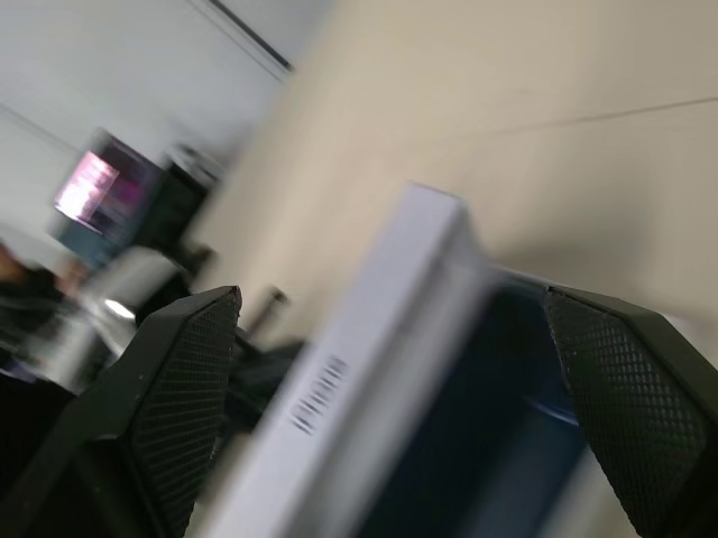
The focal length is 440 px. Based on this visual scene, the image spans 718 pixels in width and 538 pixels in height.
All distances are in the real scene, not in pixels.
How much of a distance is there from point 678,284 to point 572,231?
0.05 meters

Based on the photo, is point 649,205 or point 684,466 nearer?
point 684,466

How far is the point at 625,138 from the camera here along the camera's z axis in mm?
212

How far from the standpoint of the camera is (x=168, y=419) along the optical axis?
0.06m

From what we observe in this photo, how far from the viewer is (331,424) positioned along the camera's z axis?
5.94 inches

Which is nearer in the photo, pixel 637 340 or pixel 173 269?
pixel 637 340

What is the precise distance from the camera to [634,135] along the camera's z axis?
0.688ft

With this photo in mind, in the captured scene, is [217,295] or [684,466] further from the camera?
[217,295]

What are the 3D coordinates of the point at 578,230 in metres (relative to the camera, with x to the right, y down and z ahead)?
(0.107, -0.018, 0.209)

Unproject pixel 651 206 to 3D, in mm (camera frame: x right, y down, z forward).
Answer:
(127, -26, 187)

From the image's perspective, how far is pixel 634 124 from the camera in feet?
0.70

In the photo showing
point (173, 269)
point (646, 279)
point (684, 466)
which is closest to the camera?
point (684, 466)

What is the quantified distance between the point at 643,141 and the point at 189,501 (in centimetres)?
23.1

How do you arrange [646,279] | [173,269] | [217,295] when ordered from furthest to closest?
1. [173,269]
2. [646,279]
3. [217,295]

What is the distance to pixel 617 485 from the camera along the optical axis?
0.07 metres

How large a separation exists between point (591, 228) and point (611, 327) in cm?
14.7

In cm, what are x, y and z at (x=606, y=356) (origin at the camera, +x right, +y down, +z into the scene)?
(4.4, 1.5, 7.6)

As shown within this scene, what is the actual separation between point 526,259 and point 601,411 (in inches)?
6.00

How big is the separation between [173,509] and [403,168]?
31.9 cm

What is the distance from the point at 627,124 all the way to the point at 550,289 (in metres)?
0.17

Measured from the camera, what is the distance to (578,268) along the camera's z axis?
0.20m

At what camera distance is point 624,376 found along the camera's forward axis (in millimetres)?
71

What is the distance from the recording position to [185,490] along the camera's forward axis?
6.8 cm
